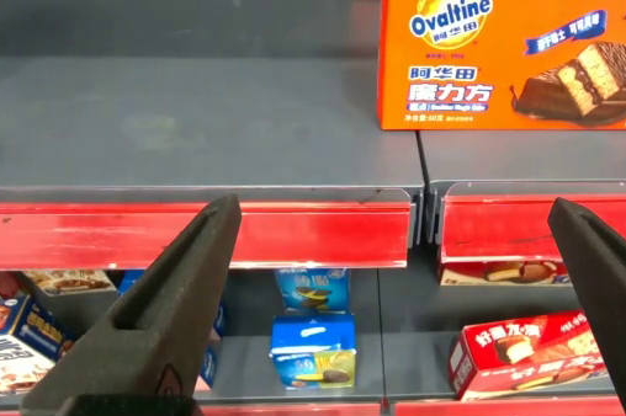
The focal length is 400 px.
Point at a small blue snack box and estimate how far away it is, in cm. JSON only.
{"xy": [312, 342], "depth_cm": 46.0}
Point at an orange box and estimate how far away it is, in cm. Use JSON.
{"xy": [539, 63], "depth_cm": 22.0}
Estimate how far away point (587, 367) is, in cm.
50.1
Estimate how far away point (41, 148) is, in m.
0.23
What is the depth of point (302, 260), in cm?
23.3
